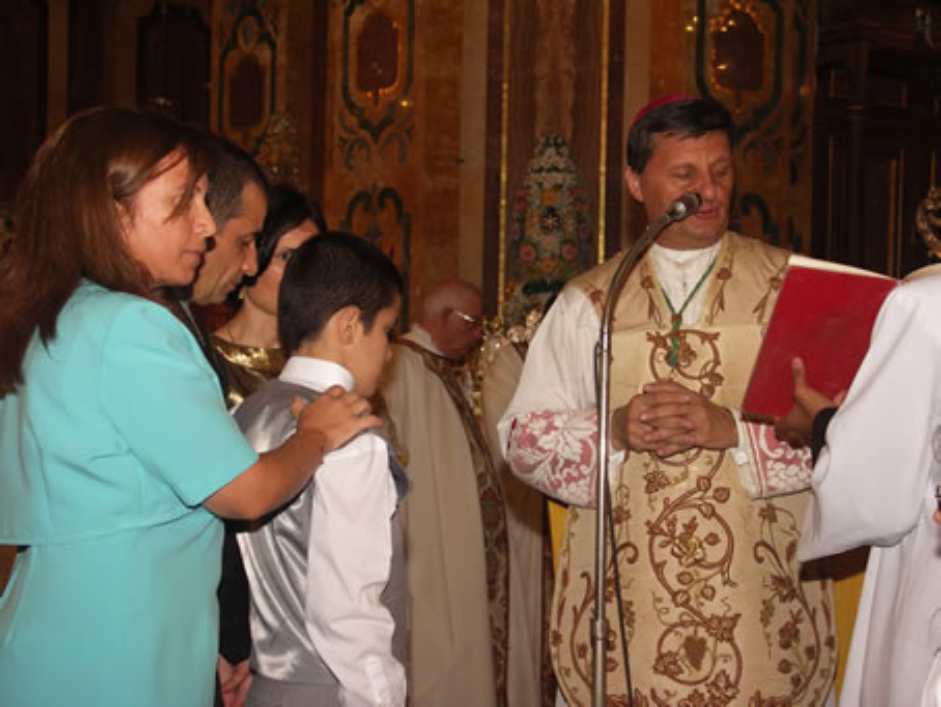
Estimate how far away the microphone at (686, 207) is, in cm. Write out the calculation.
Edge pixels: (667, 216), (700, 196)
Physical size parallel to the image plane ≈ 7.4 cm
Apparent size = sqrt((700 - 667)^2 + (216 - 196)^2) = 39 px
Focal length ≈ 1200 px
Depth = focal length * physical size / apparent size = 1200 * 7.4 / 39 = 227.7 cm
